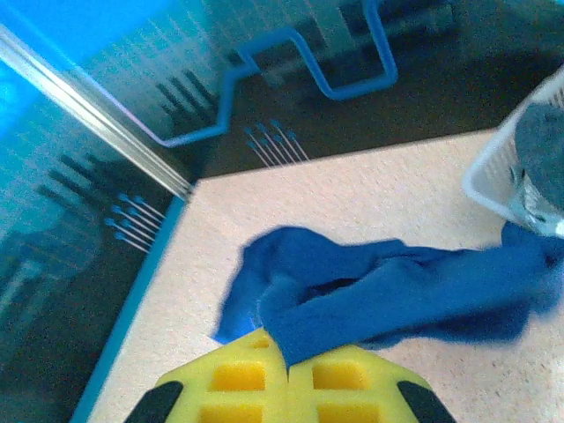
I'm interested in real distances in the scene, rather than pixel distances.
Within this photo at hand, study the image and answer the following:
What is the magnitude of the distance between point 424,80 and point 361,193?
0.218 metres

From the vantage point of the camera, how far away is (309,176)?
0.752 meters

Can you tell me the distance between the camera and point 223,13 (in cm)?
53.2

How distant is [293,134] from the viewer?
2.367 feet

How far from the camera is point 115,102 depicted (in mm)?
780

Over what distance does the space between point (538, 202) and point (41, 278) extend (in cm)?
87.5

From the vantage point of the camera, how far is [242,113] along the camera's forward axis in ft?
2.320

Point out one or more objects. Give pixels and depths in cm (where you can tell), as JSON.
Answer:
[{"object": "white lattice basket", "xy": [493, 181], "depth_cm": 45.5}, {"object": "grey-blue t-shirt", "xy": [539, 141], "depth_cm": 41.5}, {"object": "royal blue t-shirt", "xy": [397, 295]}]

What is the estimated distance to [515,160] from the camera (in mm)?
458

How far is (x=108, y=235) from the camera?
0.838 m

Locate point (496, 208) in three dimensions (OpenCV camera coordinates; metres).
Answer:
(0.249, -0.008, 0.399)

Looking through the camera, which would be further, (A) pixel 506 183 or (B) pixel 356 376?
(A) pixel 506 183

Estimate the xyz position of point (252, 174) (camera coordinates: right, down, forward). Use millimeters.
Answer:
(-77, -103, 866)

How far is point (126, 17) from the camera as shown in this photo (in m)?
0.580

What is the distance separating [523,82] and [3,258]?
95.5 cm

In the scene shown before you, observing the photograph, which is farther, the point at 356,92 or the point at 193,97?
the point at 193,97

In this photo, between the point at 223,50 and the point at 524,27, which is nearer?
the point at 524,27

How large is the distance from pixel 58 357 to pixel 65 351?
0.054ft
